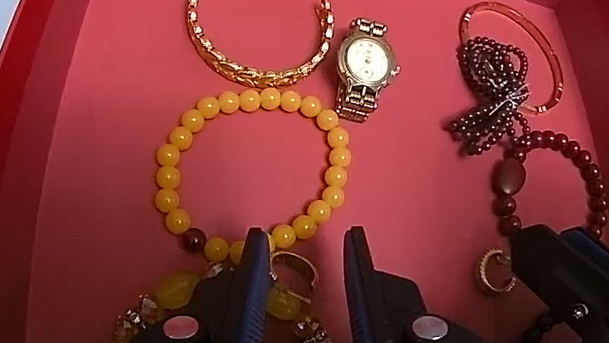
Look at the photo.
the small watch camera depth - 6 inches
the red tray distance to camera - 5 inches
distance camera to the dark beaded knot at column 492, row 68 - 7 inches
